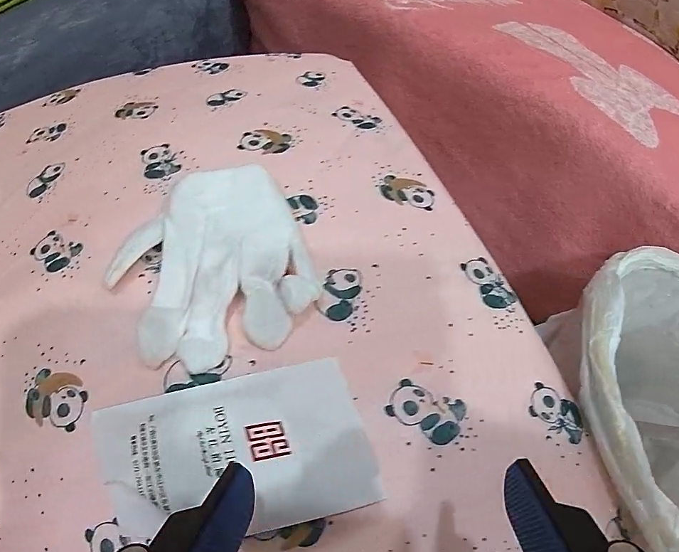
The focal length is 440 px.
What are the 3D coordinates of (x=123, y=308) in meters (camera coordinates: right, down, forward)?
(-0.105, 0.012, 0.194)

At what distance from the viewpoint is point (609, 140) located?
0.311 m

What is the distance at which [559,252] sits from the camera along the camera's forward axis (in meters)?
0.375

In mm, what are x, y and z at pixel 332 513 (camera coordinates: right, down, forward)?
(-4, 89, 149)

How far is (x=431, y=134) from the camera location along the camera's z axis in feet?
1.428

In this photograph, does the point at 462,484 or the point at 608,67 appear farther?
the point at 608,67

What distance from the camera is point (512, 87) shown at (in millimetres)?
345

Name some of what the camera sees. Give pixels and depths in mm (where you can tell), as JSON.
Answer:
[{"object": "white glove", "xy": [222, 257], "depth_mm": 200}, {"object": "pink blanket", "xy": [549, 122], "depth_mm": 336}, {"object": "white paper packet", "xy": [236, 449], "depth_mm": 157}, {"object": "grey-blue cushion", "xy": [51, 58]}]

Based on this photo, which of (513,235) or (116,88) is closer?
(116,88)

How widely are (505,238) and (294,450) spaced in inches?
12.99

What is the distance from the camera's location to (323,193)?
0.256 m

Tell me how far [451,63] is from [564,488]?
367 mm

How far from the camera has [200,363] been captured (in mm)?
180

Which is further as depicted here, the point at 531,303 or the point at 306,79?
the point at 531,303

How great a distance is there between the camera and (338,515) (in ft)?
0.491

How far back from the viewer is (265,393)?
17.6 cm

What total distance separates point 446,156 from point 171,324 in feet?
1.113

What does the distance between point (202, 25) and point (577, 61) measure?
510 mm
